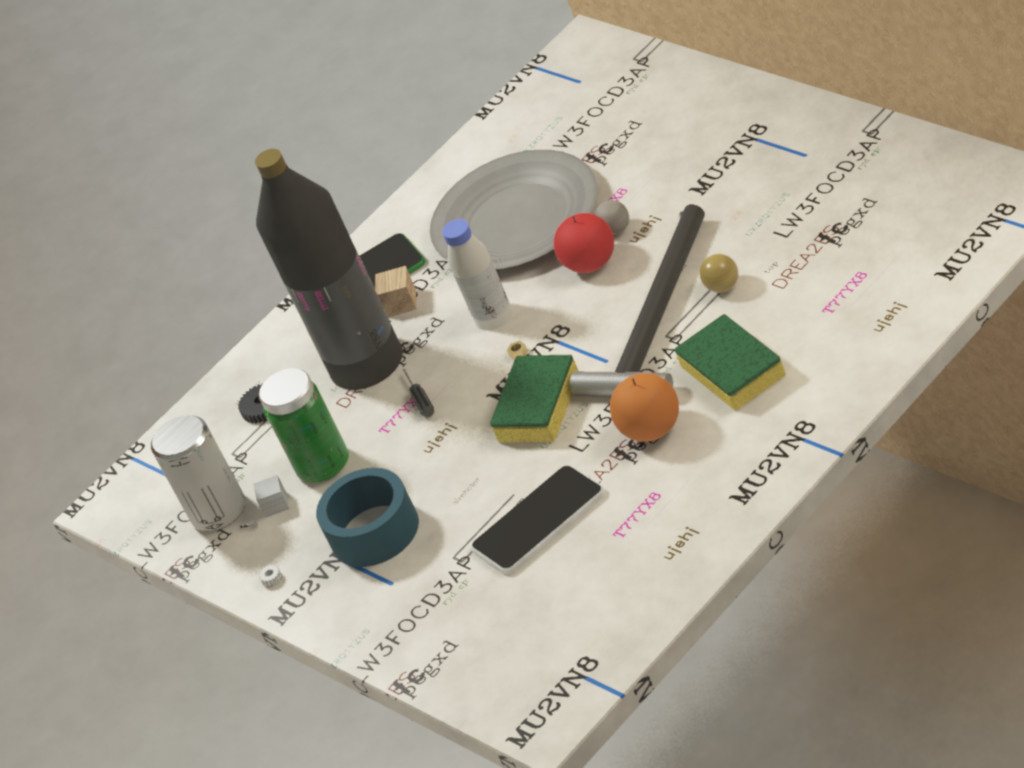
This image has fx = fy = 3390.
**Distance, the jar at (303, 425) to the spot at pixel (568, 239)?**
The straight-line distance between the jar at (303, 425) and the spot at pixel (568, 239) is 1.2 ft.

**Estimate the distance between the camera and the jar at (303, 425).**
Seen from the camera, the jar at (303, 425) lies at a depth of 12.0 ft.

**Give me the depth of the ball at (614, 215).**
The estimated depth of the ball at (614, 215) from the camera is 12.5 ft.

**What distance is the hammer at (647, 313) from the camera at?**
The distance from the camera to the hammer at (647, 313) is 12.1 ft.

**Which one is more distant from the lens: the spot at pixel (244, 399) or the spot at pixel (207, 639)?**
Of the spot at pixel (244, 399) and the spot at pixel (207, 639), the one with the larger depth is the spot at pixel (207, 639).

